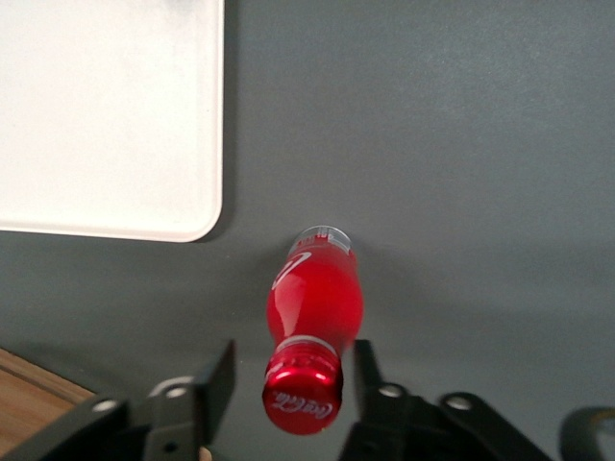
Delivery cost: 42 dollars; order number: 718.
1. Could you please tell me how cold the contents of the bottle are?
Sorry, I can't tell from the photo.
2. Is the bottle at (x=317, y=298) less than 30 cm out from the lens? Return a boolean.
true
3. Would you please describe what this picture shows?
A red bottle with a red cap is on a grey surface between black gripper fingers, with part of a white tray at the upper left and a bit of wood at the lower left.
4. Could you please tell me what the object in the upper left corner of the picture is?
It looks like a white tray with a rounded corner.
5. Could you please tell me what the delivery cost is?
The delivery cost is 42 dollars.
